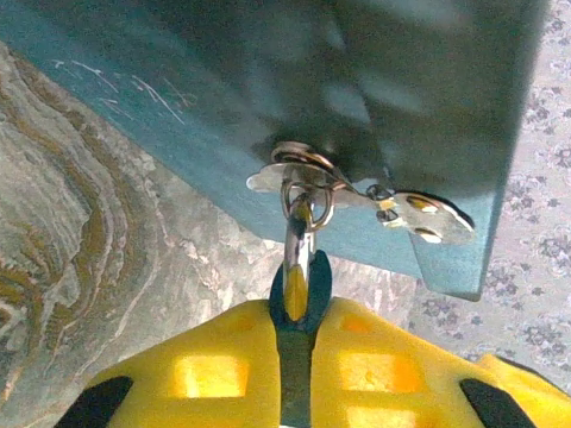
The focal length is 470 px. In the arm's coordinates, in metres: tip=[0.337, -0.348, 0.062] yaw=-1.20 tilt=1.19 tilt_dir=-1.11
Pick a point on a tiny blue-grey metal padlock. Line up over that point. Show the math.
Tiny blue-grey metal padlock: pixel (300, 295)
Where the gripper would land: (121, 278)
Error right in the image: about -0.001 m
Error up in the image: about 0.009 m (measured parallel to the ground, though from here the point appears below the landing spot)
Image right, in the arm's axes = (cos(yaw), sin(yaw)) = (cos(-1.20), sin(-1.20)) = (0.362, -0.932)
Image up, in the arm's axes = (-sin(yaw), cos(yaw)) = (0.932, 0.362)
Move = error right * image right + error up * image up = -0.001 * (0.362, -0.932) + 0.009 * (0.932, 0.362) = (0.008, 0.004) m
New position = tip + move = (0.337, -0.348) + (0.008, 0.004) = (0.345, -0.344) m
Distance to move = sqrt(0.008^2 + 0.004^2) = 0.009 m
Lined up before moving (within 0.02 m)? 0.009 < 0.02, so yes
